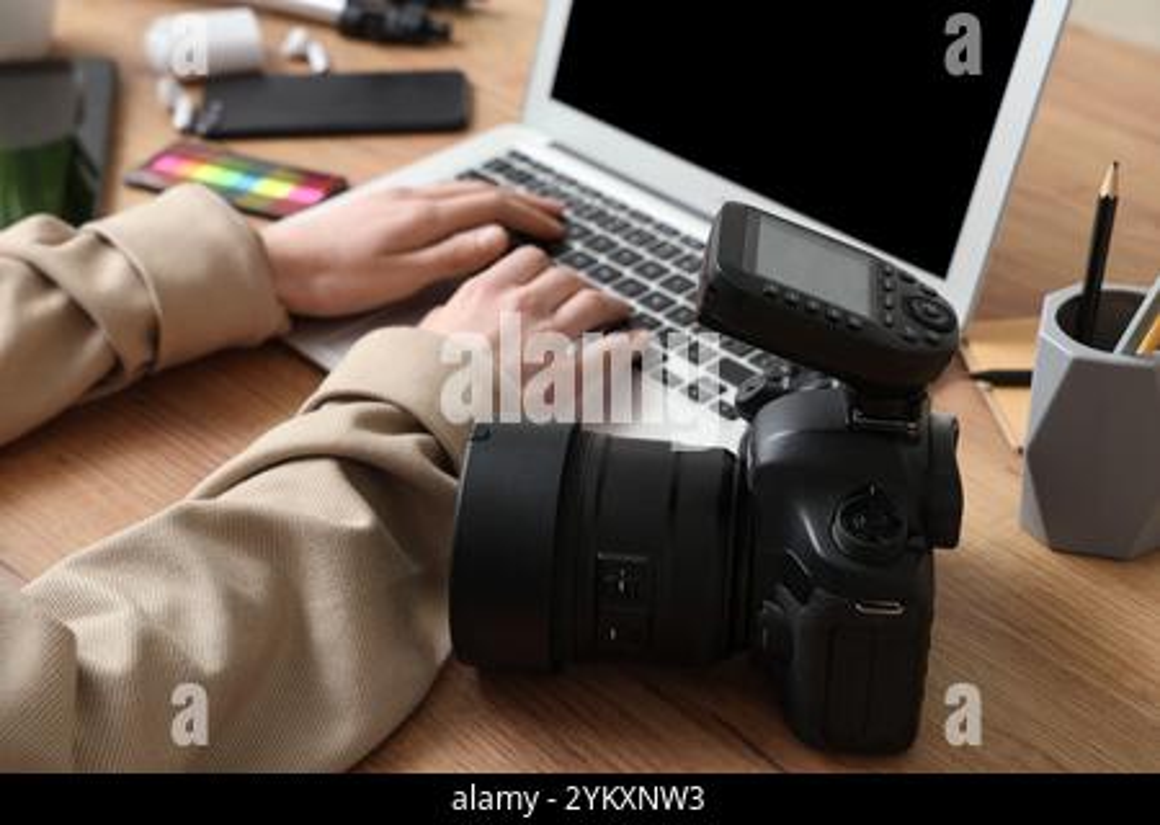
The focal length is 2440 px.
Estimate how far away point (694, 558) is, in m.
0.984
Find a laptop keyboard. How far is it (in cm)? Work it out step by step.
Pixel: (640, 279)
Edges: (519, 153), (738, 385)
Size in pixels = √((738 − 519)² + (385 − 153)²) = 319 px
Actual size ≈ 16.5 cm
Depth = focal length × actual size ÷ size in pixels = 2440 × 16.5 ÷ 319 = 126.2 cm
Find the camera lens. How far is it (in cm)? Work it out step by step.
Pixel: (594, 550)
Edges: (454, 545), (735, 555)
Size in pixels = √((735 − 454)² + (555 − 545)²) = 281 px
Actual size ≈ 11.4 cm
Depth = focal length × actual size ÷ size in pixels = 2440 × 11.4 ÷ 281 = 99.0 cm
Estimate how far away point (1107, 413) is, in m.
1.057
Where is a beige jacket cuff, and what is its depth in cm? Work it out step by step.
Pixel: (199, 274)
Edges: (148, 210), (253, 344)
Size in pixels = √((253 − 148)² + (344 − 210)²) = 170 px
Actual size ≈ 8.4 cm
Depth = focal length × actual size ÷ size in pixels = 2440 × 8.4 ÷ 170 = 120.6 cm
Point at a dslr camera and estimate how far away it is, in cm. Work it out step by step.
Pixel: (746, 514)
Edges: (473, 663), (957, 344)
Size in pixels = √((957 − 473)² + (663 − 344)²) = 580 px
Actual size ≈ 23.4 cm
Depth = focal length × actual size ÷ size in pixels = 2440 × 23.4 ÷ 580 = 98.4 cm
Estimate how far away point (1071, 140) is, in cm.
143.2
